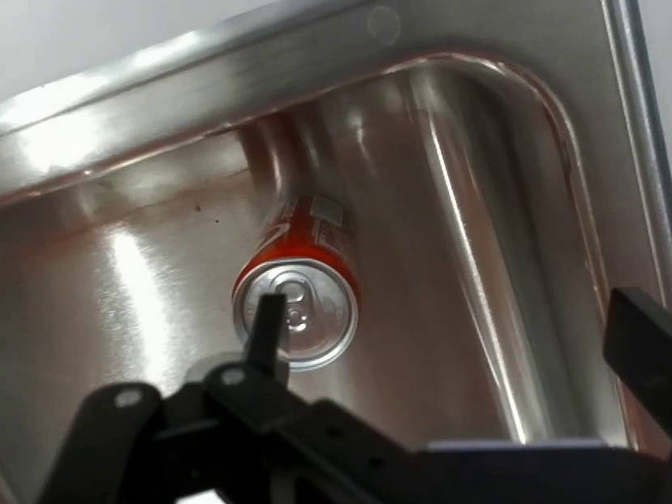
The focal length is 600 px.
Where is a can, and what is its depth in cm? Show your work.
Position in the image: (299, 266)
Edge pixels: (234, 286), (355, 280)
Size in the image = √((355 - 234)² + (286 - 280)²) = 121 px
True size ≈ 5.1 cm
Distance from the camera = focal length · true size / size in the image = 600 · 5.1 / 121 = 25.3 cm
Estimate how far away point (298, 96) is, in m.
0.217
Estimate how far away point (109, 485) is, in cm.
8.8
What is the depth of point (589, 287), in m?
0.250
